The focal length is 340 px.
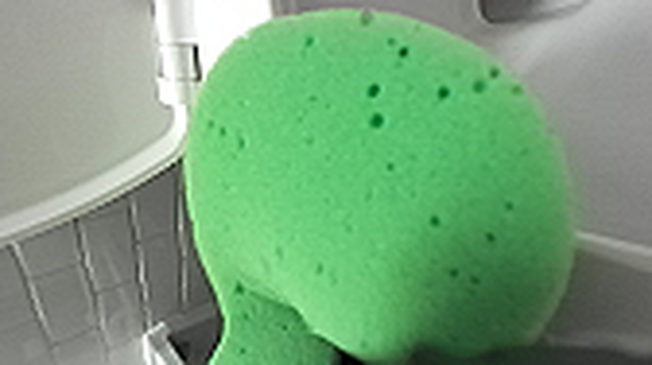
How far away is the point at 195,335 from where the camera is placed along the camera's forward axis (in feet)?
2.609

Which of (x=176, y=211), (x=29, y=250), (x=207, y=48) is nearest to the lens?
(x=207, y=48)

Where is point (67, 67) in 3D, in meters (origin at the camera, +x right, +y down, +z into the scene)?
(-0.154, -0.073, 0.209)

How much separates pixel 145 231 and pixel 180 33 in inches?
20.27

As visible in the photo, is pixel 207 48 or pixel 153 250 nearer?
pixel 207 48

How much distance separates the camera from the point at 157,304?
730 mm

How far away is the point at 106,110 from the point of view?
0.228m

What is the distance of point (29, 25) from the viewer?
0.192 meters

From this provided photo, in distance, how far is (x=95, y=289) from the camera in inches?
24.20

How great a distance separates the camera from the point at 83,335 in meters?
0.641

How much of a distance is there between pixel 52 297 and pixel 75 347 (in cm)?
14.0

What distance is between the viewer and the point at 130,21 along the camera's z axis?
21.7cm

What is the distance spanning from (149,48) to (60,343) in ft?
2.131

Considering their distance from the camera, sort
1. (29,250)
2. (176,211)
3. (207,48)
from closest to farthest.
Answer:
(207,48) < (29,250) < (176,211)

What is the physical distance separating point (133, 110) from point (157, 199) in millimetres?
428

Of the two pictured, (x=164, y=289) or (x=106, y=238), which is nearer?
(x=106, y=238)

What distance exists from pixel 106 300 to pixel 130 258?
9.7 centimetres

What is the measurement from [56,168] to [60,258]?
1.402 feet

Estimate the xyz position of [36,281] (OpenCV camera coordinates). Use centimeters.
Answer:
(-44.9, 15.4, 54.0)

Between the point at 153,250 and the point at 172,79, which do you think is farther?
the point at 153,250

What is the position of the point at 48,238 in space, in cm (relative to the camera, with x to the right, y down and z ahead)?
(-41.7, 8.3, 52.3)

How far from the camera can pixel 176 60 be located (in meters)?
0.223

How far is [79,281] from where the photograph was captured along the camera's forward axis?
0.589m
